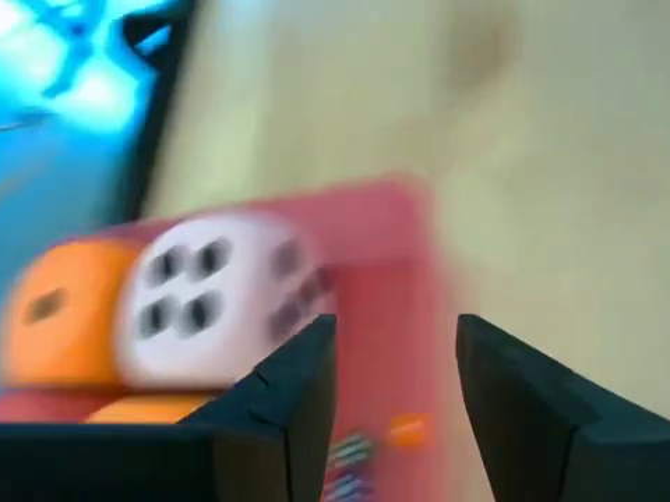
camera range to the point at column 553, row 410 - 6 cm
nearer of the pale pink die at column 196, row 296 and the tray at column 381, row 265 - the pale pink die
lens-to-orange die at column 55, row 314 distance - 23 cm
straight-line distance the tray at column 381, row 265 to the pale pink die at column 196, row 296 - 11 cm
